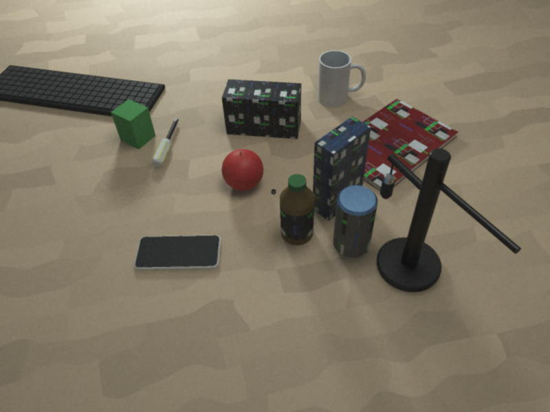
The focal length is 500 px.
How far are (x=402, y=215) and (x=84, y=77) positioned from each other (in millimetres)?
847

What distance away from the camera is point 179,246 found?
898 millimetres

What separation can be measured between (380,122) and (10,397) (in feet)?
2.810

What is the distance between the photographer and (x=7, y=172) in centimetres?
105.3

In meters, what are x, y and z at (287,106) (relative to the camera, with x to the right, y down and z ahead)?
(0.025, -0.204, 1.029)

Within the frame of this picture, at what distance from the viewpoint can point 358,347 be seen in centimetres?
76.9

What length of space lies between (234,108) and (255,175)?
18.4cm

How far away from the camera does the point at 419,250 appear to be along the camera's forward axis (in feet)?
2.652

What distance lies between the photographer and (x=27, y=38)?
1414mm

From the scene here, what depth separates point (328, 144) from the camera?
0.823 meters

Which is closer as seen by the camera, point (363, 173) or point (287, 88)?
point (363, 173)

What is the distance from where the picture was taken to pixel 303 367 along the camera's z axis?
29.57 inches

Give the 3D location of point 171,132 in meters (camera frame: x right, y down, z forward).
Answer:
(-0.227, -0.162, 1.097)

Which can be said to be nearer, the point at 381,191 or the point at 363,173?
the point at 381,191

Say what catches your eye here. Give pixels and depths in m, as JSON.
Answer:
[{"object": "bottle", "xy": [297, 211], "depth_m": 0.830}, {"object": "keyboard", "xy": [74, 90], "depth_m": 1.210}, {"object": "book", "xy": [401, 140], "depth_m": 1.058}, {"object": "box", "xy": [339, 163], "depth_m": 0.840}]

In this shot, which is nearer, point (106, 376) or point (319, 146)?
point (106, 376)

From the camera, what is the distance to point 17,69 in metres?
1.278

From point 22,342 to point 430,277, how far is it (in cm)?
66.6
